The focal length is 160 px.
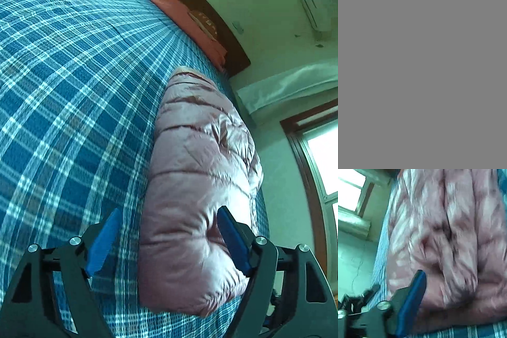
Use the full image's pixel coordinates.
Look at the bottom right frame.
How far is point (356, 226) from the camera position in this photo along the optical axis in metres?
2.366

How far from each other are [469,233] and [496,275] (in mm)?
52

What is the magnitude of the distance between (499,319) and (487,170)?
0.607 feet

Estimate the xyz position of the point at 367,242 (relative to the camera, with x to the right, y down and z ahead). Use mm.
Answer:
(-914, -155, 2608)

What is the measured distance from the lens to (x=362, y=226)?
237.3 centimetres

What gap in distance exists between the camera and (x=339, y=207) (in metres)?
2.335

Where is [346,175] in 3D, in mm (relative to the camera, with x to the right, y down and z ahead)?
(-1160, -1021, 1989)

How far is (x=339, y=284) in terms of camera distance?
200.8cm

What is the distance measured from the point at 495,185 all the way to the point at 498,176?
0.026m

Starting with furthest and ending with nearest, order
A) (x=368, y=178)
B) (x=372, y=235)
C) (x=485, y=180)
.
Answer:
1. (x=372, y=235)
2. (x=368, y=178)
3. (x=485, y=180)

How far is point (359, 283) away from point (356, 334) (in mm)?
2307

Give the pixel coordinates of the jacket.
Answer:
(446,212)

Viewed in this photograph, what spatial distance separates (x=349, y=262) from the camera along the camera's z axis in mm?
2270

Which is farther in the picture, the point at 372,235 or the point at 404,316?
the point at 372,235

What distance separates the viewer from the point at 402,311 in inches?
3.31

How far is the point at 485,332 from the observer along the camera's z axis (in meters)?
0.153

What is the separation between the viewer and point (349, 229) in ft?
7.915

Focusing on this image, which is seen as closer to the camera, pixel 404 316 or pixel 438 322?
pixel 404 316
